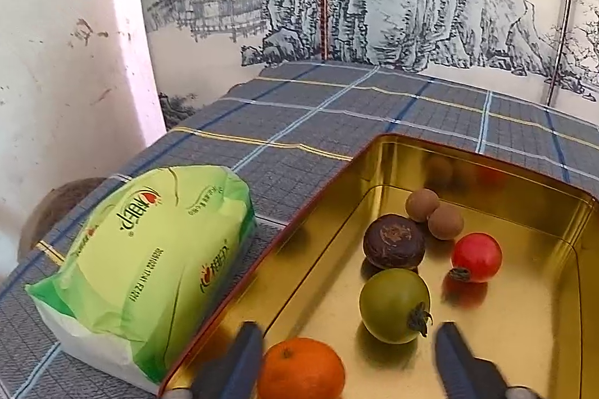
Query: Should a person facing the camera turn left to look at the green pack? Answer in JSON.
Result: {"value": "no"}
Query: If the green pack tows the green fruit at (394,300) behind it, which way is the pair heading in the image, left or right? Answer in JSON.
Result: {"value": "left"}
